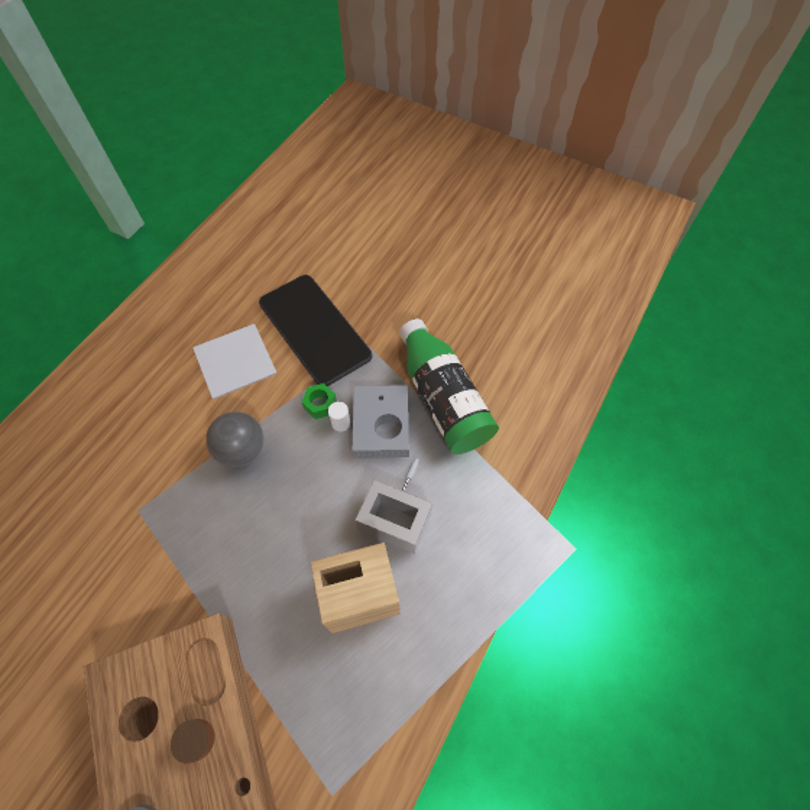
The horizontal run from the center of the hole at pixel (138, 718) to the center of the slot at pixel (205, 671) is 59 millimeters.
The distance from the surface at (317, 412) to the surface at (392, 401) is 82 millimeters.
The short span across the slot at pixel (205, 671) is 28 millimeters.
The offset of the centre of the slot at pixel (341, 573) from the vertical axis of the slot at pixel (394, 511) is 78 millimeters.
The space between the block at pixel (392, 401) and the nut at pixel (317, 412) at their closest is 20 millimeters.
